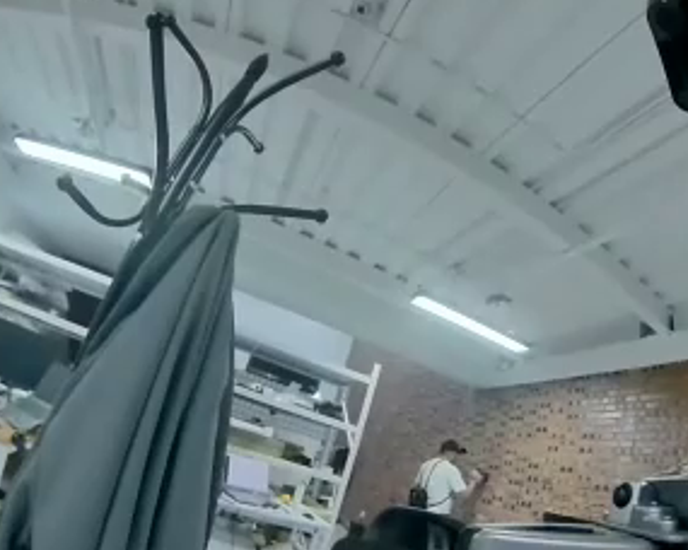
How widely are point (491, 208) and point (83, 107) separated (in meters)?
2.977

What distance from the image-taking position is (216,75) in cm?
200.7

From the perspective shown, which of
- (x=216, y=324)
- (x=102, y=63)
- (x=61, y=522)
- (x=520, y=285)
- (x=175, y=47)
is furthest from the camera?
(x=520, y=285)

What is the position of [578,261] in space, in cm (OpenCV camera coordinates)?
(152.3, -14.2, 223.0)

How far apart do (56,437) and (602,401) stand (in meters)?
3.515

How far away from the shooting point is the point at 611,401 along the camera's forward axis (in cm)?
253.4

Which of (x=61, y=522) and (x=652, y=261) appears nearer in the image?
(x=61, y=522)

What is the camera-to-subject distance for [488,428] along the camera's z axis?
3.700 meters

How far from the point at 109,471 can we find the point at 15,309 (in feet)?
9.629

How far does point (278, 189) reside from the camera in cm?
281.7

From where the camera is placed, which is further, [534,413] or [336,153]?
[534,413]

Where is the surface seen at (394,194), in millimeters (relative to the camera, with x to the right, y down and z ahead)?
(341, -551, 2521)

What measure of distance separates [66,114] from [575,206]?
143.50 inches

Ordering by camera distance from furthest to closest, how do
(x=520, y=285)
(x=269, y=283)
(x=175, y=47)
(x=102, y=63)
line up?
1. (x=269, y=283)
2. (x=520, y=285)
3. (x=102, y=63)
4. (x=175, y=47)

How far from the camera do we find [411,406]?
5473mm

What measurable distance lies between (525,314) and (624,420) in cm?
126.9

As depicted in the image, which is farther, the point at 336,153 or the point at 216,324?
the point at 336,153

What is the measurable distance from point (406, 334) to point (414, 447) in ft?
6.828

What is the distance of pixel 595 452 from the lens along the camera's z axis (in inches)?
95.65

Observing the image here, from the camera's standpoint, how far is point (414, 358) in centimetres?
409.0

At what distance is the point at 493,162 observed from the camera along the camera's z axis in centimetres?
203.3

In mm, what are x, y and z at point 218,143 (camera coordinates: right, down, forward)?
(-171, -189, 502)

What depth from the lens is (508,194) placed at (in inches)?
79.42
